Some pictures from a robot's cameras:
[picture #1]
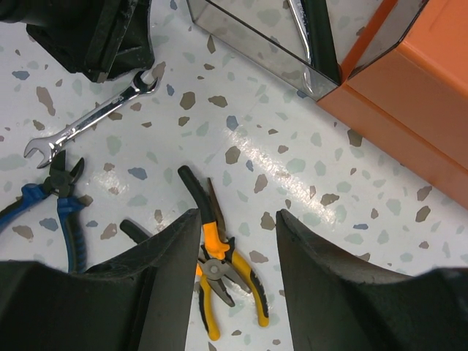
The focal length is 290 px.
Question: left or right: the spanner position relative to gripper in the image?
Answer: Left

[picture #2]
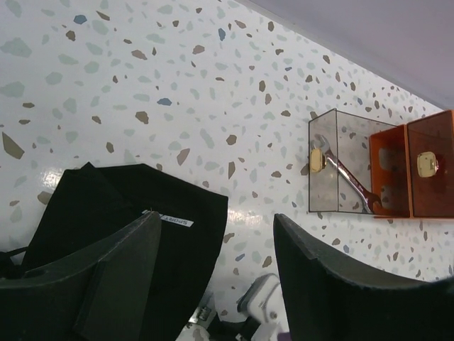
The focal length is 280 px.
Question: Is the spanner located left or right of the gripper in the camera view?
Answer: Right

